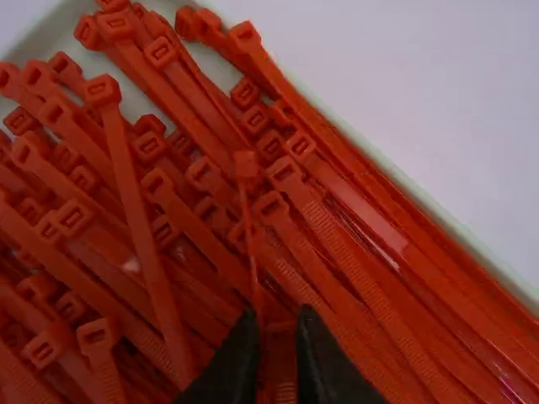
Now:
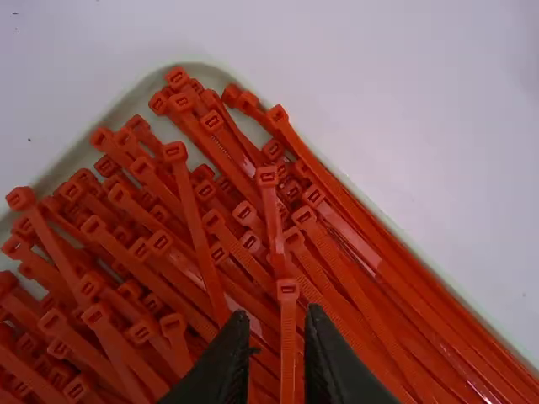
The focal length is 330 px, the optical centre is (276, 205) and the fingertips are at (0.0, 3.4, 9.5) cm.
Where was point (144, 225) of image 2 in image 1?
[60, 194]
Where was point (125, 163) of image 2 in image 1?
[36, 110]
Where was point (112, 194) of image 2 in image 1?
[15, 152]
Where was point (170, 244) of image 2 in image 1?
[88, 220]
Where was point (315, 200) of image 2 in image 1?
[301, 152]
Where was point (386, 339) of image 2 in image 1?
[414, 351]
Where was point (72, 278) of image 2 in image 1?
out of view
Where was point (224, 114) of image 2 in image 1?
[176, 43]
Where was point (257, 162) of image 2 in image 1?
[224, 111]
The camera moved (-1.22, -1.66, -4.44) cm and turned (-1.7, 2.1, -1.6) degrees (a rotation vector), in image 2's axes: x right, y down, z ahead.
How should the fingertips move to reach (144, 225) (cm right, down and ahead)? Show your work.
Match in image 1: (60, 194)
Lens distortion: small
Without the rotation = (60, 194) rotated by (1.7, -2.1, 1.6) degrees = (42, 177)
Shift in x = 42 − 144 = -102 px
Pixels from centre = 42 − 276 = -234 px
Depth = (focal length × move right − pixels from centre × move ahead) ÷ shift = (330 × (-1.22) − (-234) × (-4.44)) ÷ (-102) = (-402.6 − 1038.96) ÷ (-102) = -1441.56 ÷ (-102) = 14.1 cm
Right of the camera = (x − centre x) × depth ÷ focal length = (144 − 276) × 14.1 ÷ 330 = -5.6 cm
Down from the camera = (y − centre y) × depth ÷ focal length = (225 − 205) × 14.1 ÷ 330 = 0.9 cm
Offset = (right, down, depth) − fingertips = (-5.6, 0.9, 14.1) − (0.0, 3.4, 9.5) = (-5.6, -2.5, 4.6) cm
Between the fingers? no
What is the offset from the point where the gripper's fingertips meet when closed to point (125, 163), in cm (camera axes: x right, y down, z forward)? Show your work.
Match in image 1: (36, 110)
Lens distortion: small
Without the rotation = (36, 110) rotated by (1.7, -2.1, 1.6) degrees = (18, 89)
Shift in x = 18 − 125 = -107 px
Pixels from centre = 18 − 276 = -258 px
Depth = (focal length × move right − pixels from centre × move ahead) ÷ shift = (330 × (-1.22) − (-258) × (-4.44)) ÷ (-107) = (-402.6 − 1145.52) ÷ (-107) = -1548.12 ÷ (-107) = 14.5 cm
Right of the camera = (x − centre x) × depth ÷ focal length = (125 − 276) × 14.5 ÷ 330 = -6.6 cm
Down from the camera = (y − centre y) × depth ÷ focal length = (163 − 205) × 14.5 ÷ 330 = -1.8 cm
Offset = (right, down, depth) − fingertips = (-6.6, -1.8, 14.5) − (0.0, 3.4, 9.5) = (-6.6, -5.2, 5.0) cm
Between the fingers? no
